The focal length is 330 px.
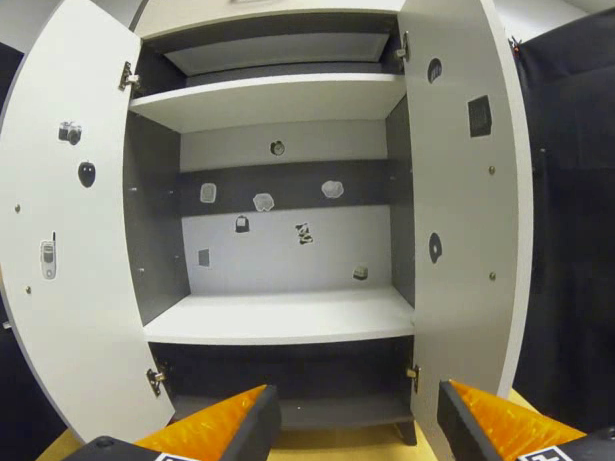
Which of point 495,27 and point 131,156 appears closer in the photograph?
point 495,27

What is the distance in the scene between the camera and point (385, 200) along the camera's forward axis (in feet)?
2.372

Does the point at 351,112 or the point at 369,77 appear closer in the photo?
the point at 369,77

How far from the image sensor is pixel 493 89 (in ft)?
0.672

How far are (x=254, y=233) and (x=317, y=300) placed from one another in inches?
9.13

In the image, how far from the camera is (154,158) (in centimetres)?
60.2

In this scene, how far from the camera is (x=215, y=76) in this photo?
27.94 inches

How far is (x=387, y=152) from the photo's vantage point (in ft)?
2.329

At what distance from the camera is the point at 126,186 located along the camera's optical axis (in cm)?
50.1

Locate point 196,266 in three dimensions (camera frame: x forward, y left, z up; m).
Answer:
(0.758, 0.278, -0.097)

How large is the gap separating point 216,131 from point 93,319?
547 millimetres

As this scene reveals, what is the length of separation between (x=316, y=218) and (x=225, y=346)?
1.402 feet

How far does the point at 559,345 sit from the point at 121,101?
4.583 feet

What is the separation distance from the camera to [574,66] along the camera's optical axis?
0.636 metres

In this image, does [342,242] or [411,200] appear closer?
[411,200]

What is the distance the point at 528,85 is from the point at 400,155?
81.2cm

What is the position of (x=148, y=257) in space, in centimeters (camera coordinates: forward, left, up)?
(57.5, 31.6, -5.5)

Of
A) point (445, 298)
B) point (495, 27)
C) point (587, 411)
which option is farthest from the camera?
point (587, 411)

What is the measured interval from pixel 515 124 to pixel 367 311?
0.463m

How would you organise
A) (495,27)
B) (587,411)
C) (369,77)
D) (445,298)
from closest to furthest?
(495,27)
(445,298)
(369,77)
(587,411)

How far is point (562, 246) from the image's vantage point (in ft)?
2.595

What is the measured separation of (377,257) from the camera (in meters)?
0.738

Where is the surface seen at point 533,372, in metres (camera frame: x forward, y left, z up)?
(0.845, -0.811, -0.593)
